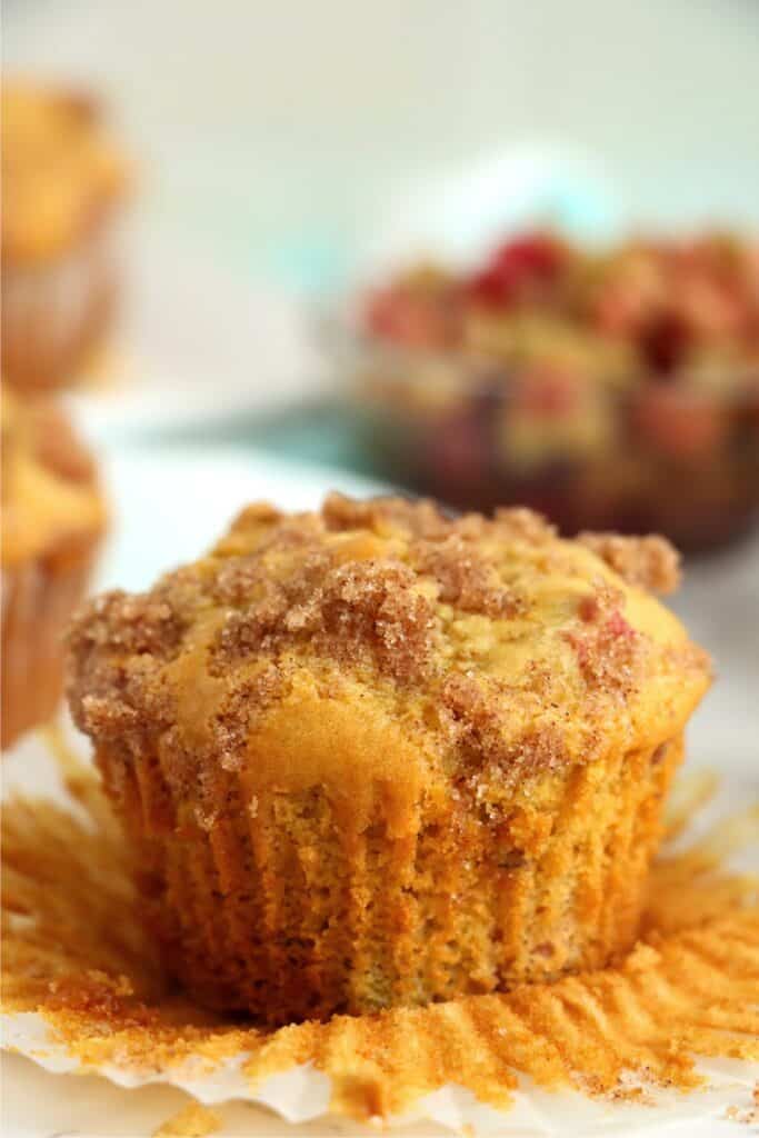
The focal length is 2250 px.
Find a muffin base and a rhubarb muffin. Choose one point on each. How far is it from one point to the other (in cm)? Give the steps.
Muffin base: at (393, 896), depth ~ 26.2 cm
Rhubarb muffin: at (391, 750), depth ~ 25.3 cm
Offset across the image ~ 1.8 cm
Depth offset = 26.2 - 25.3 = 0.9 cm
Straight-line distance = sqrt(offset across the image**2 + depth offset**2) = sqrt(1.8**2 + 0.9**2) = 2.0 cm
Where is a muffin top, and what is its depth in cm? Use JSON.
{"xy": [388, 654], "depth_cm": 25.9}
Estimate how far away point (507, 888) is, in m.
0.263
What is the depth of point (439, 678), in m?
0.259
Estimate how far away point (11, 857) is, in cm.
29.5
